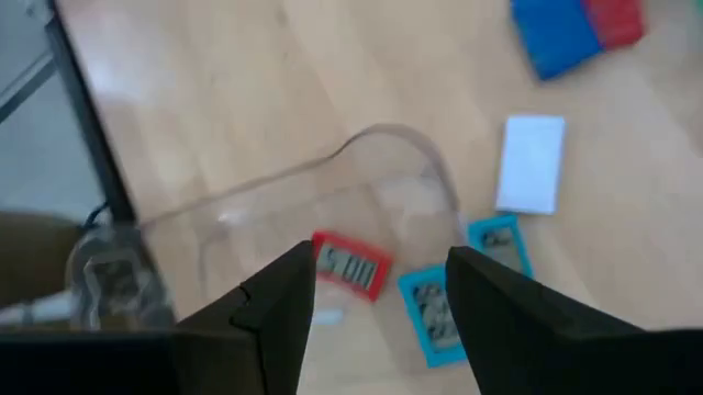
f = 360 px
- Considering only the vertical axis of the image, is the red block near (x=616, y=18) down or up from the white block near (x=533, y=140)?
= up
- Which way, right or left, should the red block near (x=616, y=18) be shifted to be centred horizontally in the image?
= left
